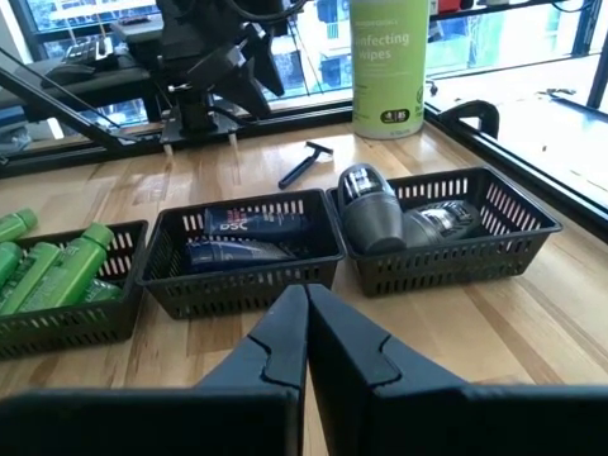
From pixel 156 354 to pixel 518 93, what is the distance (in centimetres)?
365.6

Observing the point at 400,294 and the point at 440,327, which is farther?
the point at 400,294

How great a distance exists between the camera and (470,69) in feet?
11.978

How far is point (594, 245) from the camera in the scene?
14.46 inches

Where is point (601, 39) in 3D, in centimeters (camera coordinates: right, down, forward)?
(245.2, -156.1, 359.5)

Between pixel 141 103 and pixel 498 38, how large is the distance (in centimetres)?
347.6

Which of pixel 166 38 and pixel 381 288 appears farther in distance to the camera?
pixel 166 38

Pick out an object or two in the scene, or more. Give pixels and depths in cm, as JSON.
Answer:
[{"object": "razor", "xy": [304, 165], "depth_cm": 54.3}]

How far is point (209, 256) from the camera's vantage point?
1.028 ft

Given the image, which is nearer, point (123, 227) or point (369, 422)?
point (369, 422)

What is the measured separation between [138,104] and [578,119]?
2.801 metres

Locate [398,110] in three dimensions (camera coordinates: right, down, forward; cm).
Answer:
(13.1, -16.4, 58.7)

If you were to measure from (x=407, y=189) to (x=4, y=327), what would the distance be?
13.52 inches

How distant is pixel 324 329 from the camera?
81 mm

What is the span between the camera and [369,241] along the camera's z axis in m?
0.292

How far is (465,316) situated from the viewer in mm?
309

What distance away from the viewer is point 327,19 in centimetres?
315.7

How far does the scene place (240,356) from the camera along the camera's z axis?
6.6 centimetres
